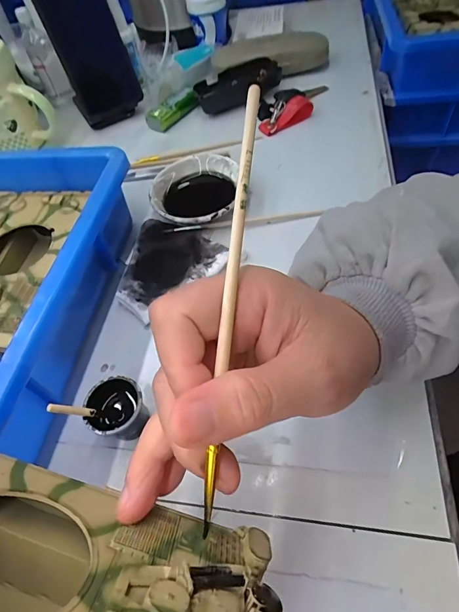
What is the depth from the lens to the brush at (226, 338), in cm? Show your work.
Edge pixels: (253, 85), (202, 536)
True size across the line of sight ≈ 16.2 cm
Apparent size = sqrt((253 - 202)^2 + (536 - 85)^2) = 454 px
Focal length ≈ 370 px
Distance = focal length * true size / apparent size = 370 * 16.2 / 454 = 13.2 cm
